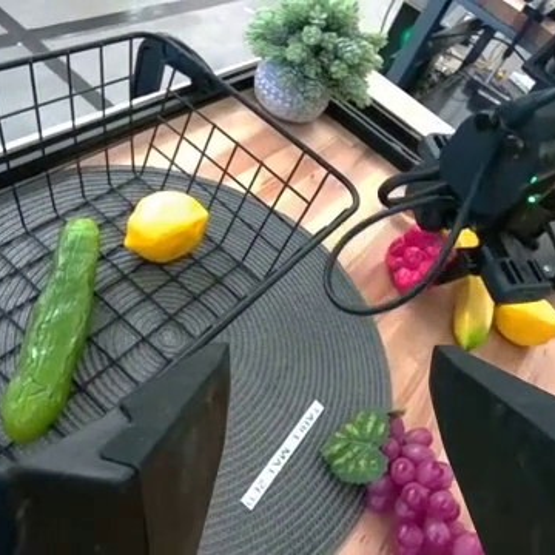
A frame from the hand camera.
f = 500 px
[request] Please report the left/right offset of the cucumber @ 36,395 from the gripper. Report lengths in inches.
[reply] left: 6 inches
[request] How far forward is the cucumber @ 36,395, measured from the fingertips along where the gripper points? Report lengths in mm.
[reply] 149 millimetres
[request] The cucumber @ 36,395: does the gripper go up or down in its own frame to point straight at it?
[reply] down
